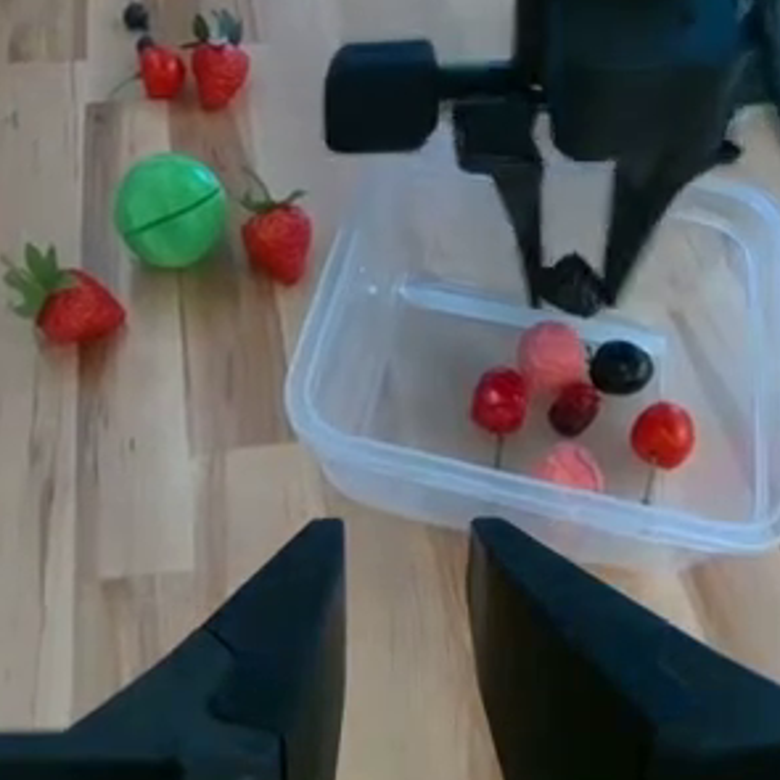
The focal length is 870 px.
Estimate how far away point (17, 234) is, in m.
0.403
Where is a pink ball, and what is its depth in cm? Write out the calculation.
Pixel: (551, 347)
Edge pixels: (518, 360), (586, 352)
Apparent size = sqrt((586 - 518)**2 + (360 - 352)**2) = 68 px
Physical size ~ 2.8 cm
Distance = focal length * physical size / apparent size = 870 * 2.8 / 68 = 35.8 cm
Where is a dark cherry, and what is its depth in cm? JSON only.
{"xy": [622, 366], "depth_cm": 35.4}
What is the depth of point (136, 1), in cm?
50.8
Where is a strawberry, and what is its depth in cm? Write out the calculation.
Pixel: (64, 300)
Edge pixels: (19, 265), (103, 334)
Apparent size = sqrt((103 - 19)**2 + (334 - 265)**2) = 109 px
Physical size ~ 4.5 cm
Distance = focal length * physical size / apparent size = 870 * 4.5 / 109 = 35.9 cm
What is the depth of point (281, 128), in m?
0.453
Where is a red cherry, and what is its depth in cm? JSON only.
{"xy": [664, 429], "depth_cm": 33.7}
